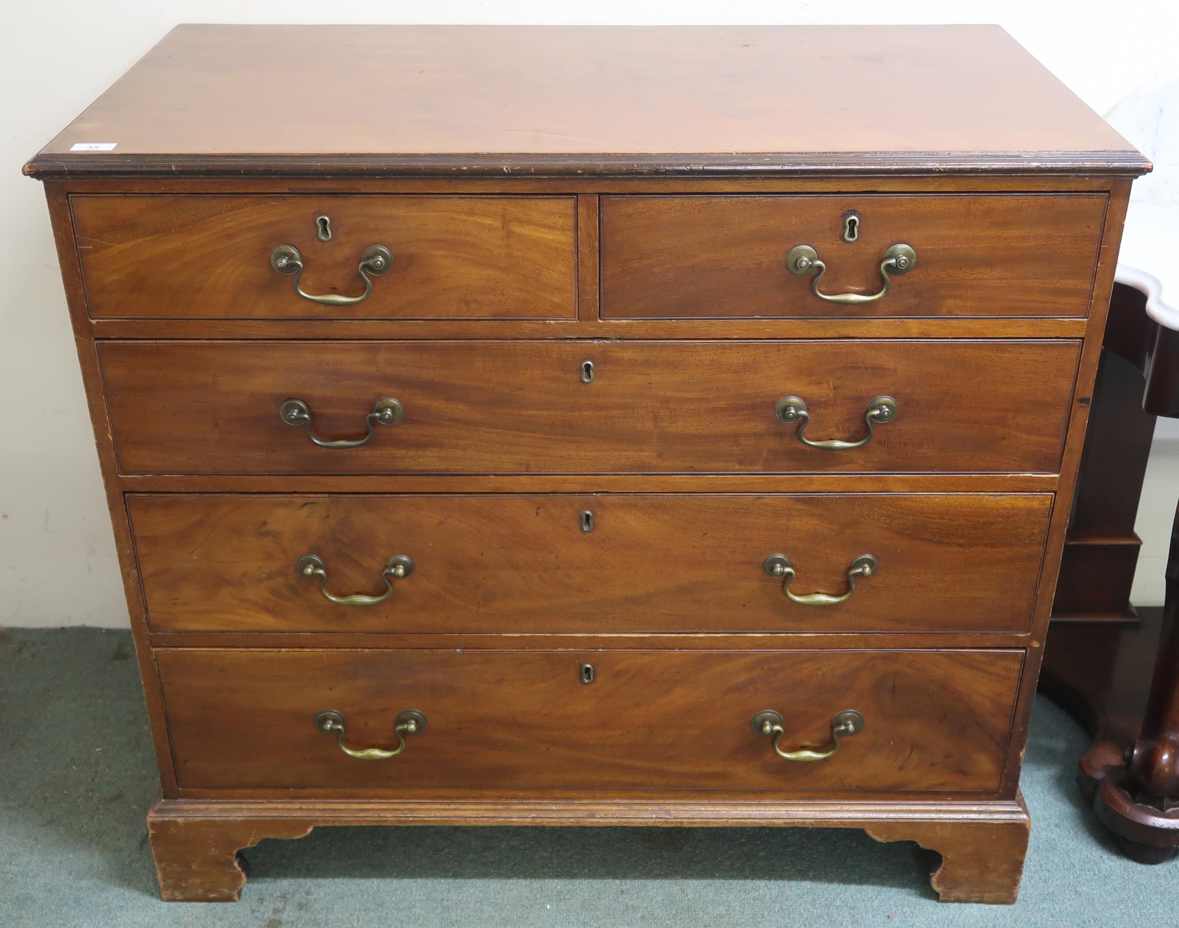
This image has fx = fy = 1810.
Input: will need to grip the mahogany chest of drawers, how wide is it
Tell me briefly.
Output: The mahogany chest of drawers: about 1.03 meters.
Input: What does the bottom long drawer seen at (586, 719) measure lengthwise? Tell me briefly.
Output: It comes to about 0.93 meters.
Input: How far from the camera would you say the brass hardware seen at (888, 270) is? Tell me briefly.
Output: I'd say 1.77 meters.
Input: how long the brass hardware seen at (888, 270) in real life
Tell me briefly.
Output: About 0.12 meters.
